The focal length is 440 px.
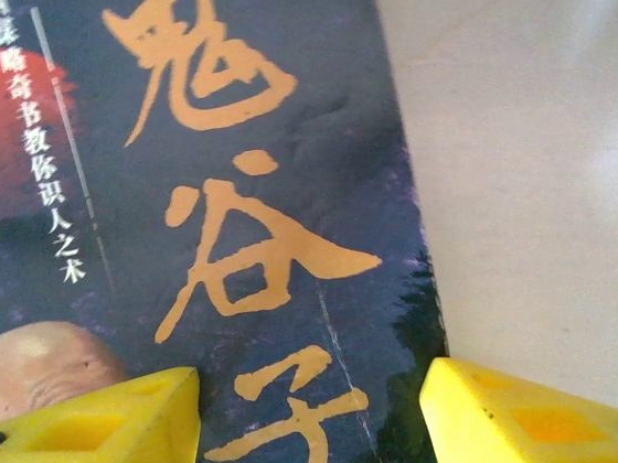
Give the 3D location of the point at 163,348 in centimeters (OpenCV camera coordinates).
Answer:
(-3.1, 2.5, 9.3)

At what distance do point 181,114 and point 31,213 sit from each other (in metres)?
0.040

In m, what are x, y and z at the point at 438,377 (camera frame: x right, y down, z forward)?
(0.027, 0.030, 0.089)

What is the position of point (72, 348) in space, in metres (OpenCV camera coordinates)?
(-0.051, 0.026, 0.094)

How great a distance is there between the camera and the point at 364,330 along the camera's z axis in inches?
3.60

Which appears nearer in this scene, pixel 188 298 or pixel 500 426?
pixel 500 426

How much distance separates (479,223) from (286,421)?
0.062 m

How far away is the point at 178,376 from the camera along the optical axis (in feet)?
0.276

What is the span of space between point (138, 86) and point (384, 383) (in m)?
0.082

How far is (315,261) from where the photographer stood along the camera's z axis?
9.1 cm

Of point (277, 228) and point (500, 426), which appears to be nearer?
point (500, 426)

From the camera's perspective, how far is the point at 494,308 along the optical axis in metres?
0.102

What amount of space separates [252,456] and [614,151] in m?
0.106

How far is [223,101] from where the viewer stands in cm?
9.0

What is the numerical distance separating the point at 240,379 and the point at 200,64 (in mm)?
67

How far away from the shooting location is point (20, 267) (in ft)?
0.311

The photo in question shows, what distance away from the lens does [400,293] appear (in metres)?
0.091

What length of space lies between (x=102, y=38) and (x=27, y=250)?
0.049 m

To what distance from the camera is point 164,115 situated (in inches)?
3.60

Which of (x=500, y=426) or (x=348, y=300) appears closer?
(x=500, y=426)

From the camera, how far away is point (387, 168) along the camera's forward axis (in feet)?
0.295
